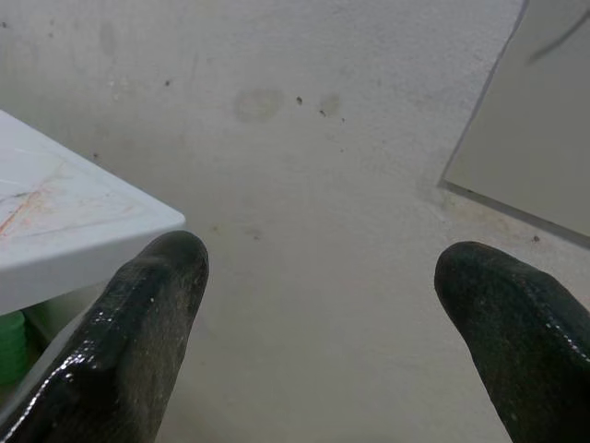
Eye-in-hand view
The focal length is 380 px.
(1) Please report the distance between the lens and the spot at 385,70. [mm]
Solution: approximately 371 mm
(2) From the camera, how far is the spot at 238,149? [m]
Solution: approximately 0.501 m
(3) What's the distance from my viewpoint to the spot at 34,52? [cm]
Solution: approximately 79.6 cm
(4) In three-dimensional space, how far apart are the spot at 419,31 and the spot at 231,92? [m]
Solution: approximately 0.247 m
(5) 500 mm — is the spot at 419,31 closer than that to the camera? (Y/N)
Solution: Y
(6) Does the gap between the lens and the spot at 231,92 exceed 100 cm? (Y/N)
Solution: N
